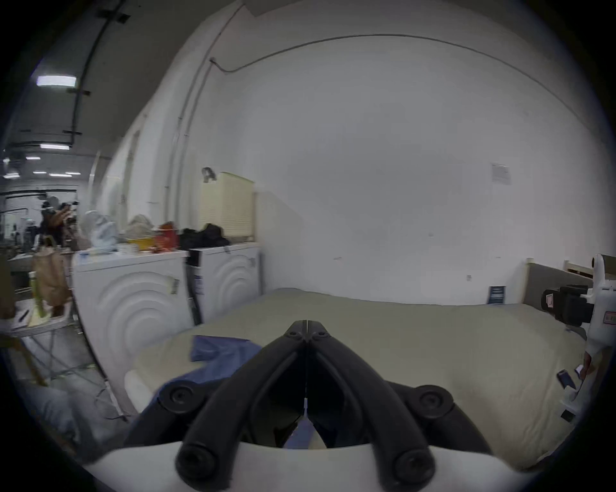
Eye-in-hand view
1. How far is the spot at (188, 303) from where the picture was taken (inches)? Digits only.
29.8
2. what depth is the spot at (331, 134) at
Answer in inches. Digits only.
48.3
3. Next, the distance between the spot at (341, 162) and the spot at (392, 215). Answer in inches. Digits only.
20.6
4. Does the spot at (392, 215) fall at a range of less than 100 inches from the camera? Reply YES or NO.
YES
